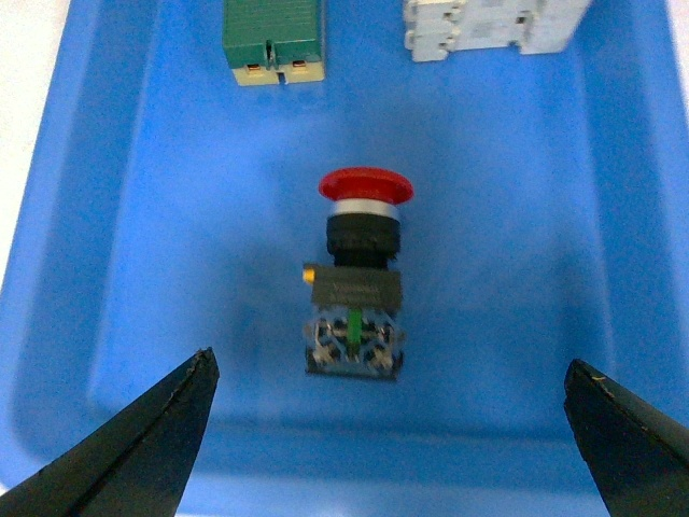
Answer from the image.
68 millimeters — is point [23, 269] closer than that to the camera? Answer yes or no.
No.
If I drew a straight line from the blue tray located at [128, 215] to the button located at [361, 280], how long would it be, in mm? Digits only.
120
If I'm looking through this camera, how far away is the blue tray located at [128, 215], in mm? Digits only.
200
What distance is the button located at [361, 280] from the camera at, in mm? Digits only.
151
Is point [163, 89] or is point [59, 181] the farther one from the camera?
point [163, 89]
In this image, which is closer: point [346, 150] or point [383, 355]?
point [383, 355]
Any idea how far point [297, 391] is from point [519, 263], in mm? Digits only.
106
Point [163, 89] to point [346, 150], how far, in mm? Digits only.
101
